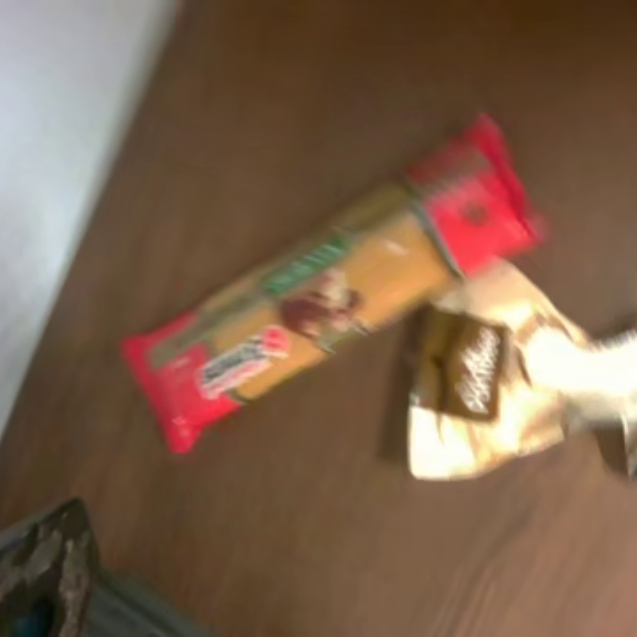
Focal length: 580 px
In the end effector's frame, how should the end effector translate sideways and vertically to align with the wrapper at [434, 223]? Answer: right by 2 centimetres; down by 3 centimetres
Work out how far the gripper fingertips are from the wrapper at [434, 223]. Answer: approximately 30 centimetres
